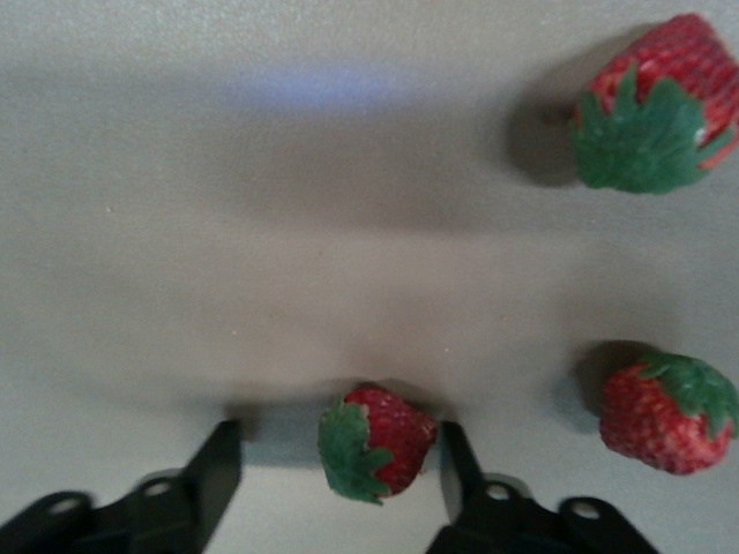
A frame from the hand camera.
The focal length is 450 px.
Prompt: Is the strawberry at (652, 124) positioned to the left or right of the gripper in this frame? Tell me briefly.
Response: Right, as far as I can tell.

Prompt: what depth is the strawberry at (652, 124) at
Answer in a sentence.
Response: I'd estimate 8.2 centimeters.

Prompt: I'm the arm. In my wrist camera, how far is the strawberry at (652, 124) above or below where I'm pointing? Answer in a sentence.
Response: Jog 9.7 centimeters up.

